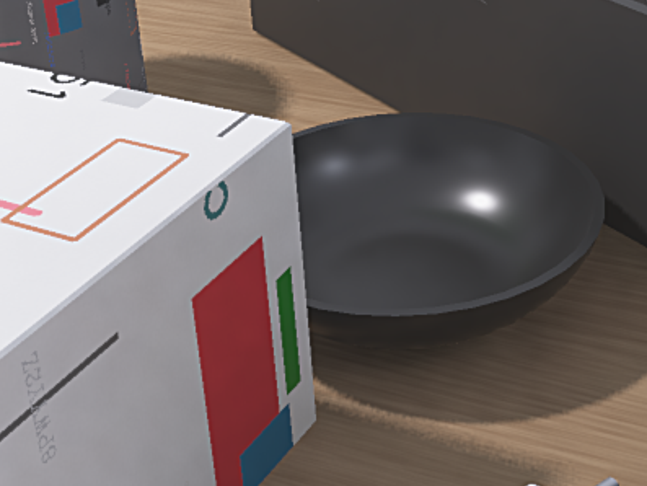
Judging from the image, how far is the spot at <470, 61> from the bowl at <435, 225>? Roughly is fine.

approx. 64 millimeters

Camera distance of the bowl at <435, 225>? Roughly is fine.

approx. 444 millimeters

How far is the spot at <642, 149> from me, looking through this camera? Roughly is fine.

approx. 415 millimeters

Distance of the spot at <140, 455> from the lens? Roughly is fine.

approx. 302 millimeters

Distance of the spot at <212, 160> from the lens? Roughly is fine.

approx. 312 millimeters

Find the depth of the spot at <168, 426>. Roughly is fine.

approx. 309 millimeters

